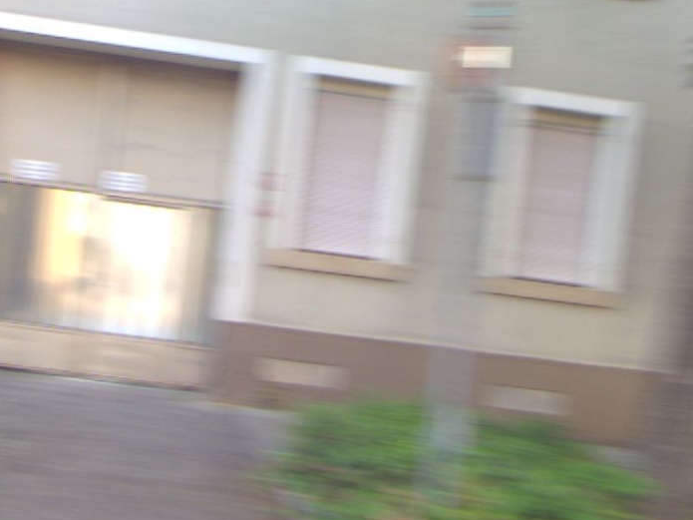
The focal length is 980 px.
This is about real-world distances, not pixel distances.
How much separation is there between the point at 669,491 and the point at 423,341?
230 inches

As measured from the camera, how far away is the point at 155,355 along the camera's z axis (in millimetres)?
11344

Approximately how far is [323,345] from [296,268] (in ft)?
2.88

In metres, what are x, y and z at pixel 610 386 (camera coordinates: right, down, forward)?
(2.98, 1.41, 11.70)

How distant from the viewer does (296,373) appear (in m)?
11.0

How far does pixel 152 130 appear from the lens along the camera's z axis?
11.4 metres

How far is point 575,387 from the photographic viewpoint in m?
11.6

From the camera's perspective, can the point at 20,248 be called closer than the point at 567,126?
Yes

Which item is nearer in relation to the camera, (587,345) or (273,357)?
(273,357)

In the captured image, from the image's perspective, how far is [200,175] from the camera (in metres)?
11.5

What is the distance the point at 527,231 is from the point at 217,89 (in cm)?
394

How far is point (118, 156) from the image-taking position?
1134cm

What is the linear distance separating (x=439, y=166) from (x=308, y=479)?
17.2ft

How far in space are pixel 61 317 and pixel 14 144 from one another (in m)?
2.01

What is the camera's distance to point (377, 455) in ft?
22.5

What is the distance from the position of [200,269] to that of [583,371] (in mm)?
4547

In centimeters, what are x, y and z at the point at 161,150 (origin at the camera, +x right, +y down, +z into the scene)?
(-219, -124, 1141)

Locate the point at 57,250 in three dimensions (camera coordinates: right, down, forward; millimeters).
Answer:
(-3362, -116, 11115)

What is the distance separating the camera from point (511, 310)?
37.9ft

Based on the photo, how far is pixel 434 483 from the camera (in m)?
6.13
